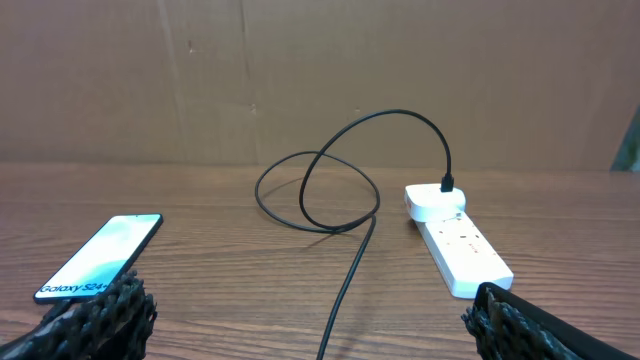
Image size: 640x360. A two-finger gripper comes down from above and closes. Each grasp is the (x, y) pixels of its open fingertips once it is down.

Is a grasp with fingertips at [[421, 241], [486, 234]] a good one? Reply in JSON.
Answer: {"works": true}

